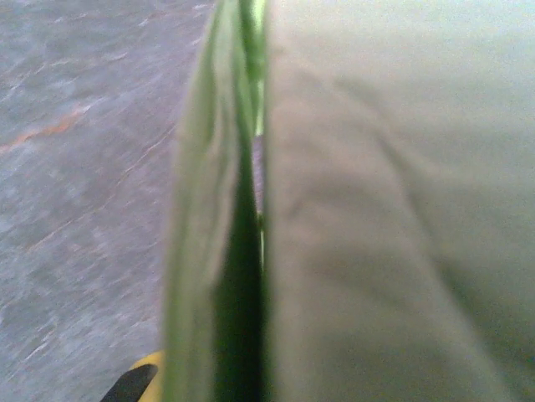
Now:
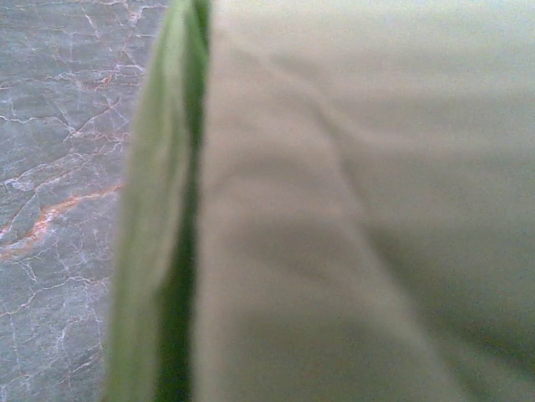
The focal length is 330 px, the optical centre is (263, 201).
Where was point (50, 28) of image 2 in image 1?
out of view
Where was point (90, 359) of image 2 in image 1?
[45, 340]
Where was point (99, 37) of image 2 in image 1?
out of view
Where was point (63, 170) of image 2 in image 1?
out of view
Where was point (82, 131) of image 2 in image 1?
out of view
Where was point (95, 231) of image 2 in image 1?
[11, 191]
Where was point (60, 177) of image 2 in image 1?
out of view
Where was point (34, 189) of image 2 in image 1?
out of view
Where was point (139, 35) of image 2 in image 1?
out of view
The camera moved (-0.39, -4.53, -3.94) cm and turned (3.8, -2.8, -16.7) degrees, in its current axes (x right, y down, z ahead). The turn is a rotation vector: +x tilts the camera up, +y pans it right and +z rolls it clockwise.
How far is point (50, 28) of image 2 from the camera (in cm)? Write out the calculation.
Same point in image 1: out of view, so can't triangulate
Estimated depth ≈ 24.4 cm
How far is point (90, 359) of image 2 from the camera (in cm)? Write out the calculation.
Same point in image 1: (45, 340)
Lens distortion: small
Corrected for the turn = (45, 340) rotated by (-3.8, 2.8, 16.7) degrees = (29, 295)
Disparity in y = 295 - 359 = -64 px
Pixels from centre = 295 - 201 = 94 px
Depth = (focal length · move down - pixels from centre · move ahead) / disparity = (330 · (-4.53) - 94 · (-3.94)) / (-64) = (-1494.9 - (-370.36)) / (-64) = -1124.54 / (-64) = 17.6 cm
